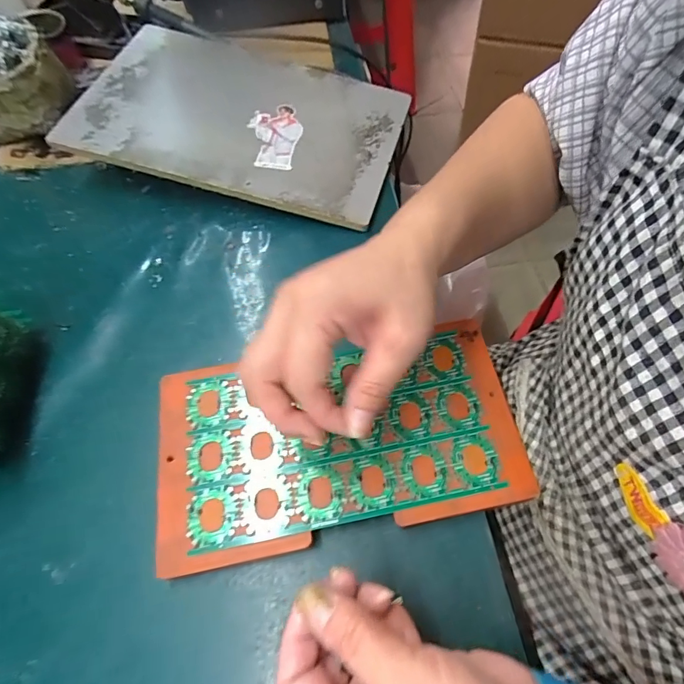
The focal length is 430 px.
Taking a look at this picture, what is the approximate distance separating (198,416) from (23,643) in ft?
0.532

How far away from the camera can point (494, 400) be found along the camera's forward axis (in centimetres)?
28.9

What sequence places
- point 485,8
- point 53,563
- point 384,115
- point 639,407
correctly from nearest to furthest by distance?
1. point 639,407
2. point 53,563
3. point 384,115
4. point 485,8

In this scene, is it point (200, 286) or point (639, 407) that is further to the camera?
point (200, 286)

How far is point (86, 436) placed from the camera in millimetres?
321

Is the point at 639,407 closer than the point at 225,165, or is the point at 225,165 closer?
the point at 639,407

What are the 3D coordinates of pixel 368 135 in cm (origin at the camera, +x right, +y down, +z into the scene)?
(3.1, -20.6, 46.0)

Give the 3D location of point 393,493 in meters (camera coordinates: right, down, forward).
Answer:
(0.034, 0.098, 0.259)

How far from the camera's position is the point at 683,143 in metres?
0.196

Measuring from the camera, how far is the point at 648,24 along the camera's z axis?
0.724ft

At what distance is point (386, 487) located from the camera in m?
0.262

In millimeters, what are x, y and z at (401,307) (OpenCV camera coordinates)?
(30, -15, 209)

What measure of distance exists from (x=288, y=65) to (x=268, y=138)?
0.133 m

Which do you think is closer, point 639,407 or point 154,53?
point 639,407

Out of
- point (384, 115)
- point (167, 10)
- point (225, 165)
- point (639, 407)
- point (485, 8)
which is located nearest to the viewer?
point (639, 407)

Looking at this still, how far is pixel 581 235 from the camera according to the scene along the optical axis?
0.267 meters

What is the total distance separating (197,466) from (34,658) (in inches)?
5.39

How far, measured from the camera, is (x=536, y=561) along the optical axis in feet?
0.914

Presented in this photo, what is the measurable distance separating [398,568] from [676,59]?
0.307 meters

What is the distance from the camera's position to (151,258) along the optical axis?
41.2 cm

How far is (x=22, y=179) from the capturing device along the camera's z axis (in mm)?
486

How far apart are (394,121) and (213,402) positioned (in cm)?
35.1

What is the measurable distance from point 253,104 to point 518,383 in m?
0.382
